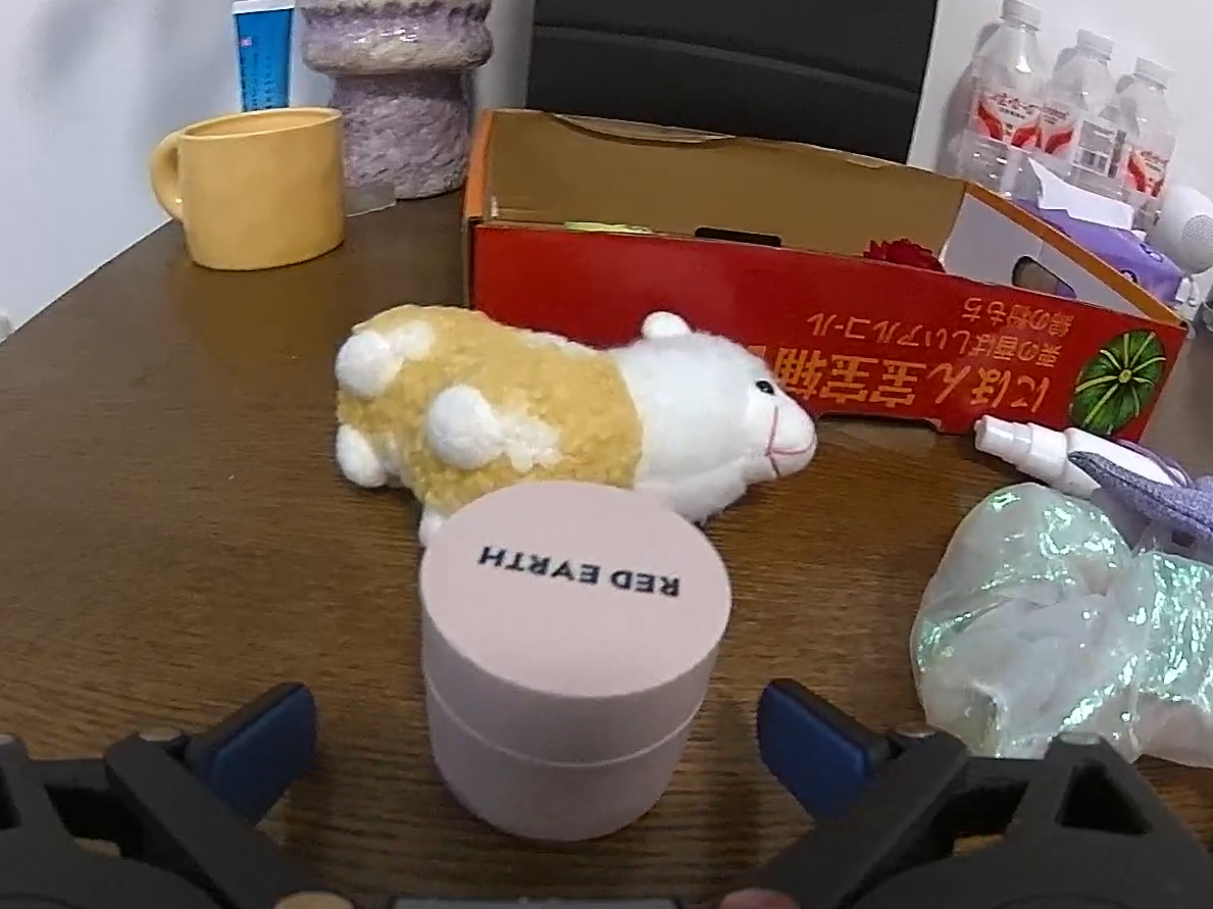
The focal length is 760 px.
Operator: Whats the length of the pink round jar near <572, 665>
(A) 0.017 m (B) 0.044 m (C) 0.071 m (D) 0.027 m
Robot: C
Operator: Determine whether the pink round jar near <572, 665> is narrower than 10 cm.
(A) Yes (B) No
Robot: A
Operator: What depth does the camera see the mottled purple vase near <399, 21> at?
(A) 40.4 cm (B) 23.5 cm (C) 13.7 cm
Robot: A
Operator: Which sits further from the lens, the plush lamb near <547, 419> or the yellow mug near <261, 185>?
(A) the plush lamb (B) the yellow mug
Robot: B
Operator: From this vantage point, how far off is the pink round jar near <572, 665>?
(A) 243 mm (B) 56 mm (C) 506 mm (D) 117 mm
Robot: D
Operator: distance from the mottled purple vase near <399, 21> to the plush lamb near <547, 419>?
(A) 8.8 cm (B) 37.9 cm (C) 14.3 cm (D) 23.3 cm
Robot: B
